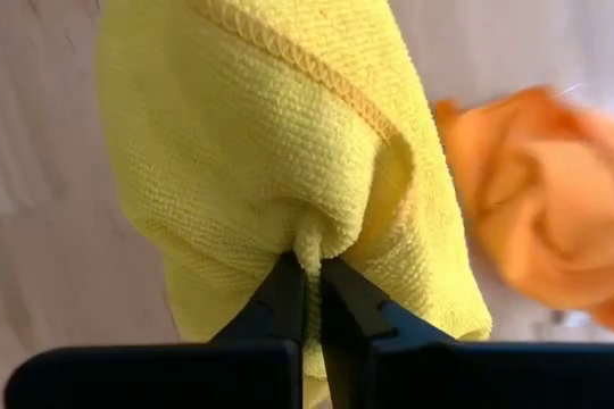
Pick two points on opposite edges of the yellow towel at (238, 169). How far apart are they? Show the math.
True size ≈ 9.6 cm
Edge pixels: (112, 171), (447, 168)
Apparent size = √((447 - 112)² + (171 - 168)²) = 335 px
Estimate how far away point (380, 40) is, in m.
0.09
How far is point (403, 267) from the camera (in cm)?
10.1
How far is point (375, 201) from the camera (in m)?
0.10
